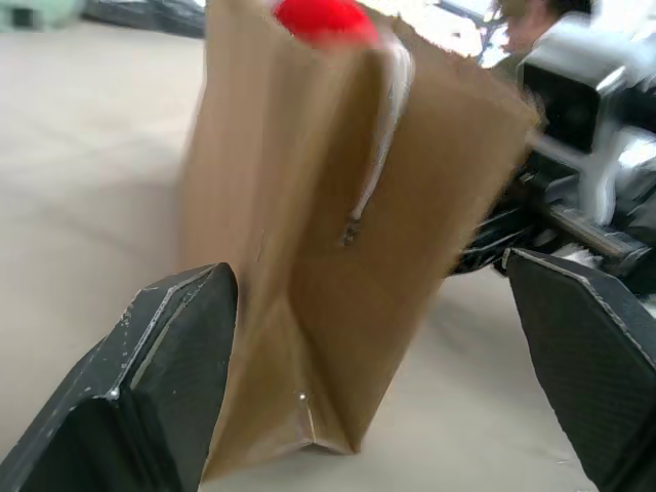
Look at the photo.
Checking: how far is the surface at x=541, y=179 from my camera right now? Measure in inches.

Around 7.0 in

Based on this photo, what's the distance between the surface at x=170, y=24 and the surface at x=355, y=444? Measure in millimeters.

Around 581 mm

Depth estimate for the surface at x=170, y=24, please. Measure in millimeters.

Around 537 mm

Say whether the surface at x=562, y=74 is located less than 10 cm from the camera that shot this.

No

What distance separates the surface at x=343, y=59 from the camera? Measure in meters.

Around 0.072 m

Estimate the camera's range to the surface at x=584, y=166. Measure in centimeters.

Around 17.6 cm

